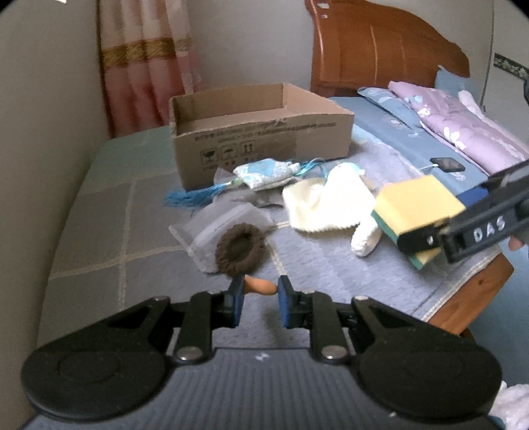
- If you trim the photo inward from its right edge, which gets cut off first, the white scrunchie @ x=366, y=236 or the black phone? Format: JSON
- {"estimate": "the black phone"}
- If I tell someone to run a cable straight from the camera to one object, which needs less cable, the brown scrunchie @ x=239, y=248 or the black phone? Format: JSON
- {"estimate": "the brown scrunchie"}
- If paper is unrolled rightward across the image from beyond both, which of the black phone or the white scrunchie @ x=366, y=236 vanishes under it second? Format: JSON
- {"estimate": "the black phone"}
